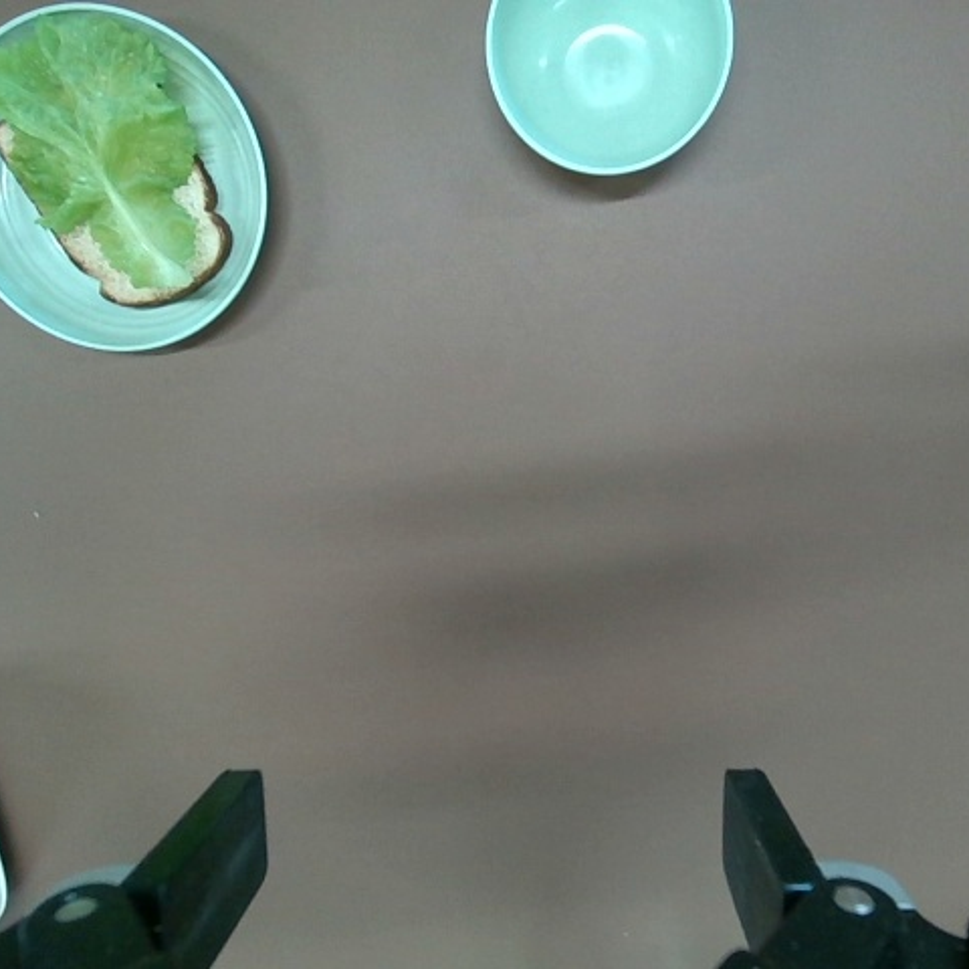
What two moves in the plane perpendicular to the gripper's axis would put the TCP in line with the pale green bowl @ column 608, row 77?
Right: 48 millimeters / up: 283 millimeters
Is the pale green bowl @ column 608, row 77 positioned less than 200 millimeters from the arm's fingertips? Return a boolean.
False
